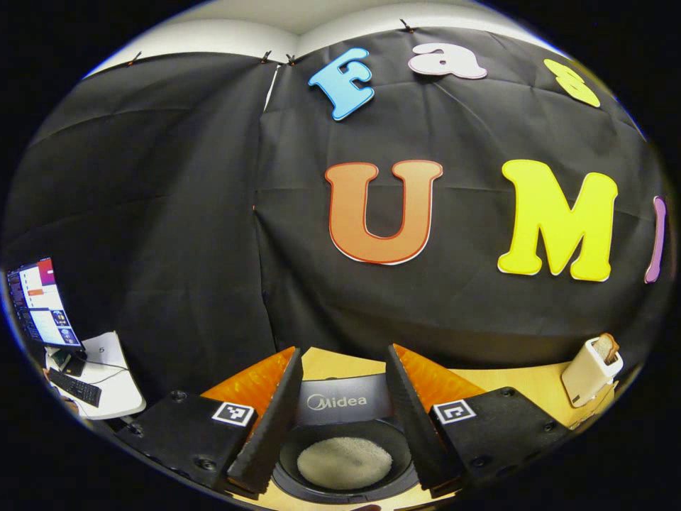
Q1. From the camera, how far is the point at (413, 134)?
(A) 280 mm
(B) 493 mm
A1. B

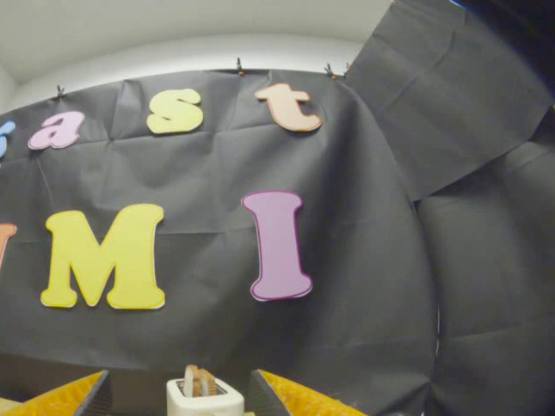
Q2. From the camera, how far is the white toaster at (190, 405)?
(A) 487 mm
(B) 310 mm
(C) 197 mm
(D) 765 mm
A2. B

